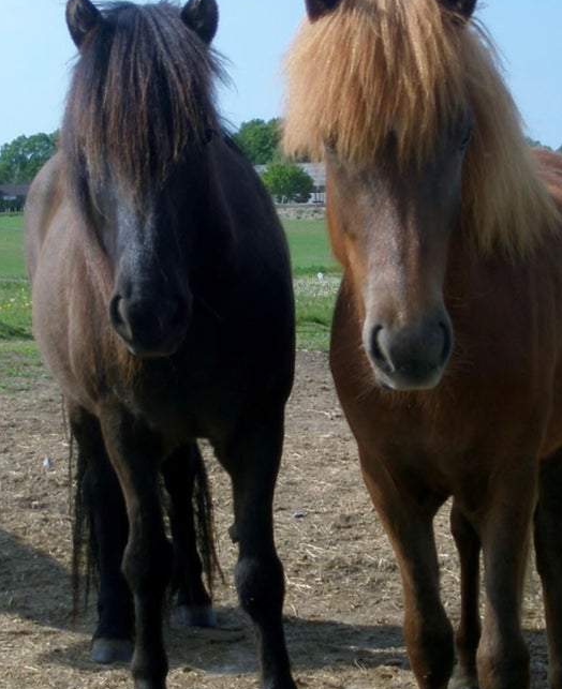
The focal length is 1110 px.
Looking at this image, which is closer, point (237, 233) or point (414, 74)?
point (414, 74)

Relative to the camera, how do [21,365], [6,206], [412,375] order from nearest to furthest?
1. [412,375]
2. [21,365]
3. [6,206]

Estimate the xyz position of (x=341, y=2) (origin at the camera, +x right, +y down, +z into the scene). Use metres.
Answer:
(0.16, -0.89, 2.91)

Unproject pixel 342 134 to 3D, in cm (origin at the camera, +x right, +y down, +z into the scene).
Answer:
(15, -52, 274)

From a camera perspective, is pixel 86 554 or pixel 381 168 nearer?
pixel 381 168

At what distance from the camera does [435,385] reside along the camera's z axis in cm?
264

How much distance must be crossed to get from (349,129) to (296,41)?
491 mm

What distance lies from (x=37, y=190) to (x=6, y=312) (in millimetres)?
10338

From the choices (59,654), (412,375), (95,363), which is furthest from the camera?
(59,654)

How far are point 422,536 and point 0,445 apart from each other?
530 centimetres

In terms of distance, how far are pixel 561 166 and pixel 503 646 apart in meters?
2.51

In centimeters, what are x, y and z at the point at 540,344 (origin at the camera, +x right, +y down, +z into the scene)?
(71, 0, 302)

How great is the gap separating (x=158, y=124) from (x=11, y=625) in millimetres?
2590

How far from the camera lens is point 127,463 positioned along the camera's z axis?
3.90 metres

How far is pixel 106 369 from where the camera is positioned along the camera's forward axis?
3.85m

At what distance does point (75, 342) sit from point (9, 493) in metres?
2.99

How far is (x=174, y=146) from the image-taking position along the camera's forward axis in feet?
11.2

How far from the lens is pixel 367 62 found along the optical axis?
8.95ft

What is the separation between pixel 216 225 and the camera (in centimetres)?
376

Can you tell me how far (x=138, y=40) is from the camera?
3.54 metres

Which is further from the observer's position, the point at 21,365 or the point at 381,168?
the point at 21,365

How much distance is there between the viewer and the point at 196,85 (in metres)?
3.56

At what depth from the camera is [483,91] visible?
9.44 feet
